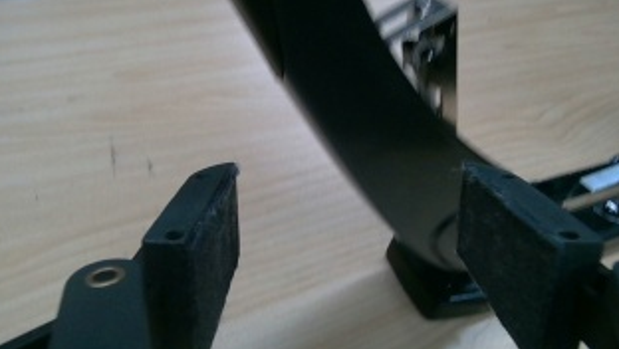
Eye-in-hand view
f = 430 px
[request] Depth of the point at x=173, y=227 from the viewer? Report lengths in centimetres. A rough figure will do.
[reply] Looks like 7 cm.
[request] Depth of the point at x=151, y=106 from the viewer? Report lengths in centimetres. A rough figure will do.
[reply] Looks like 31 cm.
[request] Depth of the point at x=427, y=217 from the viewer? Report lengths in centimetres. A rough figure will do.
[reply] Looks like 14 cm.
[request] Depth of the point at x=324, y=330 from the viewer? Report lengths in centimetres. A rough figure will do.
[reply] Looks like 20 cm.
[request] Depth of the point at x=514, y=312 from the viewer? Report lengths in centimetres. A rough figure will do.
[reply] Looks like 8 cm.
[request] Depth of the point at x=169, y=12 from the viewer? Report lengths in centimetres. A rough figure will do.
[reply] Looks like 42 cm.
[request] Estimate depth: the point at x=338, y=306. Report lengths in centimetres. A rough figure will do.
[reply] Around 21 cm.
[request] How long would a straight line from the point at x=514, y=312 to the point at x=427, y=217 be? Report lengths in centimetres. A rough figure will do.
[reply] roughly 6 cm
